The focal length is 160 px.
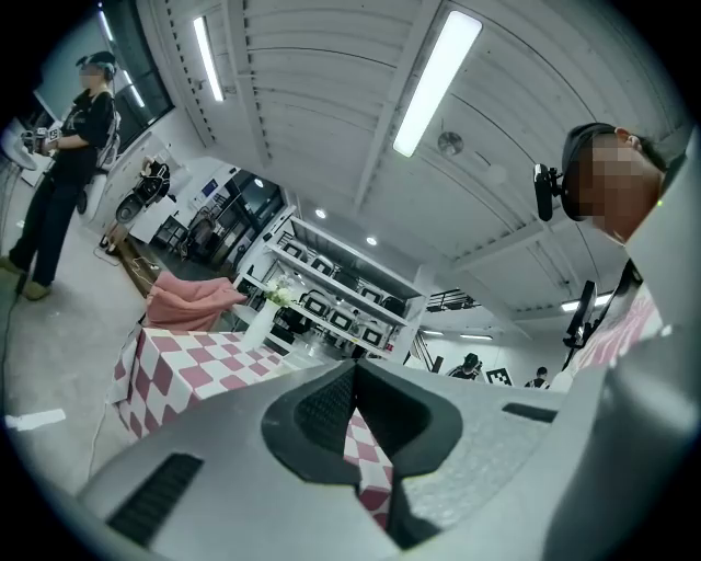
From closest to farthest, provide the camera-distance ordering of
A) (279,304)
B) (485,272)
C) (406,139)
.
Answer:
(279,304), (406,139), (485,272)

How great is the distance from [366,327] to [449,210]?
184.8 centimetres

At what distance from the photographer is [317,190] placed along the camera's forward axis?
2.661 metres

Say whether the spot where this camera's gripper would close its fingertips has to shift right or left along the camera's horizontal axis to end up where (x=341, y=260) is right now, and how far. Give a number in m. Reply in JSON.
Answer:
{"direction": "left", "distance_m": 0.166}

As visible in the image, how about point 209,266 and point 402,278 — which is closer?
point 402,278

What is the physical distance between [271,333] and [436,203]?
8.265ft

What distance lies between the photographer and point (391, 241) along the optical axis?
2736 mm

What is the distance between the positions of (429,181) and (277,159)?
8.580ft

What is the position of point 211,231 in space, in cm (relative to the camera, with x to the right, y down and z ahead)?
(-410.4, -137.2, 389.5)

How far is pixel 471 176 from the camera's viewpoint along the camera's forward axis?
4.521 feet

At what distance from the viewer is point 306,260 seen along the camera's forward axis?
6.707 ft

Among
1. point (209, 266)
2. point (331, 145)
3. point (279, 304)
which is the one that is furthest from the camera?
point (209, 266)

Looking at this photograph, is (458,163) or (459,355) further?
(459,355)

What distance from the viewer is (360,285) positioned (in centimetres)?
221.0

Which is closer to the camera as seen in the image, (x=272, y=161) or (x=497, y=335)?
(x=272, y=161)

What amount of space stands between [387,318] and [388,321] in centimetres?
22.2

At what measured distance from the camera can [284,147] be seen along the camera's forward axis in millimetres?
2176

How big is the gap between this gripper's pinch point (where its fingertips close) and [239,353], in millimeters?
682

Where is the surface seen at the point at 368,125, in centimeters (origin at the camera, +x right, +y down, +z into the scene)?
(17.6, -167.2, 141.9)

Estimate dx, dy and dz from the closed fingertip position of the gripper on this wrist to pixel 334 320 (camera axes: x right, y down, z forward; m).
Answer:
(-0.212, 0.429, 1.751)

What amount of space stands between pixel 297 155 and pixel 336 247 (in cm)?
177.6

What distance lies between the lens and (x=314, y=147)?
1983mm

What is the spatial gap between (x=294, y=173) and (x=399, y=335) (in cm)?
321.4

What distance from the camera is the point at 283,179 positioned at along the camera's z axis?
8.592ft

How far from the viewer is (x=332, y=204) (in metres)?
2.676

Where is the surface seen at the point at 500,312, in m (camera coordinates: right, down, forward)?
(3.177, 0.739, 2.837)

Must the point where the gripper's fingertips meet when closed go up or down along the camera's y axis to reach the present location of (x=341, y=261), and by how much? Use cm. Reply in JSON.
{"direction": "up", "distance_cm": 30.3}
